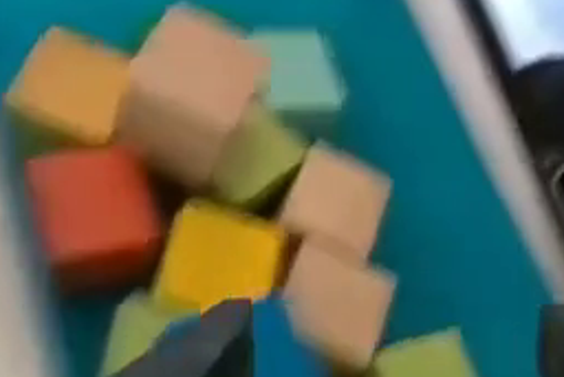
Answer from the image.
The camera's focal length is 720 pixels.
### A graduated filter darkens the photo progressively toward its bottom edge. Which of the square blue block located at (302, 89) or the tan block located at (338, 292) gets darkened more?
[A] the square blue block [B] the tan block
B

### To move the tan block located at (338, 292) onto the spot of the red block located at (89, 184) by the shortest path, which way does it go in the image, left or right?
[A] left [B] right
A

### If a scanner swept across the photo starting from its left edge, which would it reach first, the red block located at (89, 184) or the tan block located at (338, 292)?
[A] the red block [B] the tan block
A

